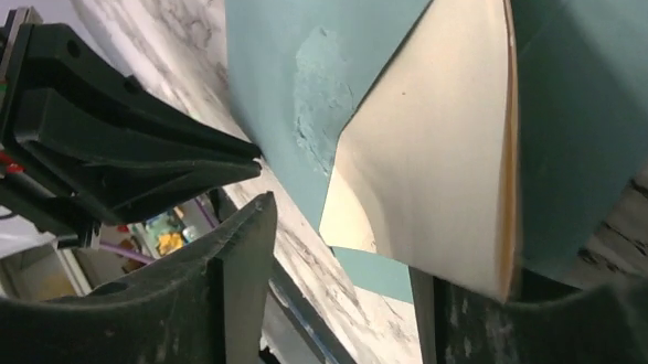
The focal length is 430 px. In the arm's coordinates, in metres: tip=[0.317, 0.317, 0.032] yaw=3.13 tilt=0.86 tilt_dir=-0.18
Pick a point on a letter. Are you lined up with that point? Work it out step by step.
Letter: at (441, 155)
Where the gripper would land, going straight down: (359, 189)
Error right in the picture ~ 0.036 m
Error up in the picture ~ 0.046 m
Picture right, in the arm's axes = (cos(yaw), sin(yaw)) = (cos(3.13), sin(3.13)) = (-1.000, 0.012)
Picture up, in the arm's axes = (-sin(yaw), cos(yaw)) = (-0.012, -1.000)
Move = error right * picture right + error up * picture up = 0.036 * (-1.000, 0.012) + 0.046 * (-0.012, -1.000) = (-0.037, -0.046) m
New position = tip + move = (0.317, 0.317) + (-0.037, -0.046) = (0.280, 0.271) m
Length of the move = sqrt((-0.037)**2 + (-0.046)**2) = 0.059 m
Lined up (within 0.02 m)? 0.059 >= 0.02, so no
